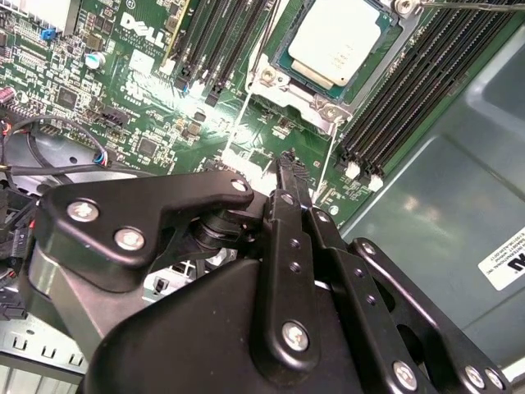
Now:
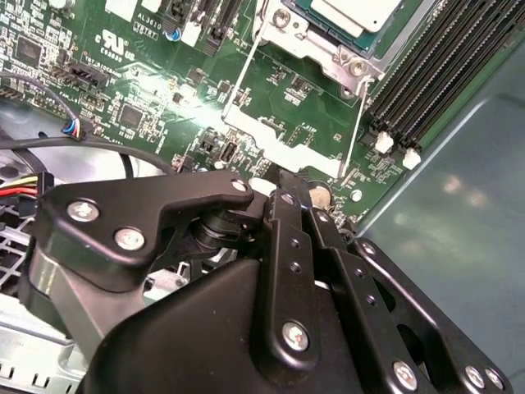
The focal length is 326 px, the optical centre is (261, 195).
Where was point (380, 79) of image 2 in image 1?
[348, 120]
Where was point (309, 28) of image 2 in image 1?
[291, 82]
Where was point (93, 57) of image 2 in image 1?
[118, 102]
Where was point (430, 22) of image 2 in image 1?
[387, 77]
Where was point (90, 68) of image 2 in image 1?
[115, 111]
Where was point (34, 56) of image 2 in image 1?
[71, 101]
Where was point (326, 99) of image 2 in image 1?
[306, 134]
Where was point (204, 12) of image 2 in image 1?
[207, 70]
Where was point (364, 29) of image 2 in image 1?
[334, 84]
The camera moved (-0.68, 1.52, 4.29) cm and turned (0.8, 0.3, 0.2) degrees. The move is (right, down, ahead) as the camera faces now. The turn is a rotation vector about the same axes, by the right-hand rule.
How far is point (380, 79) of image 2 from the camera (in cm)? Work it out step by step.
Same point in image 1: (348, 120)
Lens distortion: small
With the camera's turn undone = (348, 120) rotated by (-0.8, -0.3, -0.2) degrees = (346, 125)
Disparity in y = 125 - 79 = 46 px
Pixels from centre = 125 - 195 = -70 px
Depth = (focal length × move down - pixels from centre × move ahead) / disparity = (326 × 1.52 - (-70) × 4.29) / 46 = (495.52 - (-300.3)) / 46 = 795.82 / 46 = 17.3 cm
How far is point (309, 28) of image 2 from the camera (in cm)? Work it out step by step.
Same point in image 1: (291, 82)
Lens distortion: small
With the camera's turn undone = (291, 82) rotated by (-0.8, -0.3, -0.2) degrees = (289, 87)
Disparity in y = 87 - 28 = 59 px
Pixels from centre = 87 - 195 = -108 px
Depth = (focal length × move down - pixels from centre × move ahead) / disparity = (326 × 1.52 - (-108) × 4.29) / 59 = (495.52 - (-463.32)) / 59 = 958.84 / 59 = 16.3 cm
